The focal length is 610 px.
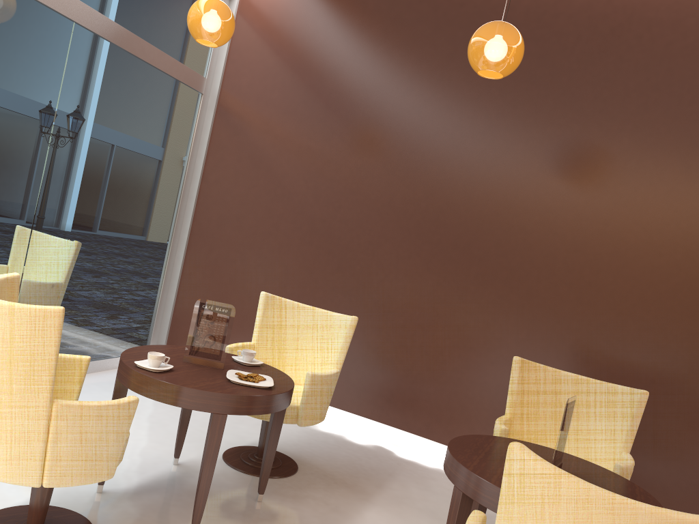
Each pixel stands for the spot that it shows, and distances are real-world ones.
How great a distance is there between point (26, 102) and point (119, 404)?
2446 millimetres

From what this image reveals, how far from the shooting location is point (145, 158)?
16.2 feet

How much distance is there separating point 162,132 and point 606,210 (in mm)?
3541

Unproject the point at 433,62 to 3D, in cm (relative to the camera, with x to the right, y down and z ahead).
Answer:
(68, -161, 489)

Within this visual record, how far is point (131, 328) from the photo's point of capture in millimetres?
5227

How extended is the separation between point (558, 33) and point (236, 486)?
3.85 m

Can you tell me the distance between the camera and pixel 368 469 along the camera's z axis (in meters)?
4.07

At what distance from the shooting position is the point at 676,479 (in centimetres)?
385

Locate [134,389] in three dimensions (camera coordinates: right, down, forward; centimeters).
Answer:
(-97, 58, 273)

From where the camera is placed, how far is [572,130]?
441cm

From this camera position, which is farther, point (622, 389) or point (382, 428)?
point (382, 428)

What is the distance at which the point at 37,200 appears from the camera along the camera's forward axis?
4.03 metres

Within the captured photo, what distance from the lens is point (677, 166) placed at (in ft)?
13.2

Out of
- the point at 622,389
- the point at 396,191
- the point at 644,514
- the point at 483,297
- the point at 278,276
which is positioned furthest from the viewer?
the point at 278,276

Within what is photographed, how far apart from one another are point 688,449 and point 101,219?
438 cm

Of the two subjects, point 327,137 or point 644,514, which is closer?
point 644,514

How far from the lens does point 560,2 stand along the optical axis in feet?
14.8

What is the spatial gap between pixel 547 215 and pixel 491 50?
1676 mm

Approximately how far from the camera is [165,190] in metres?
5.26

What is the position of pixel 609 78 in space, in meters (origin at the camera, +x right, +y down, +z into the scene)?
(1.85, -1.31, 4.31)

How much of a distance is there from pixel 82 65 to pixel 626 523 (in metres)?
4.17

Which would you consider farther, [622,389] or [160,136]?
[160,136]

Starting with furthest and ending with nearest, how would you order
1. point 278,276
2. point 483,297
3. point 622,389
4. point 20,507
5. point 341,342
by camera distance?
point 278,276, point 483,297, point 341,342, point 622,389, point 20,507
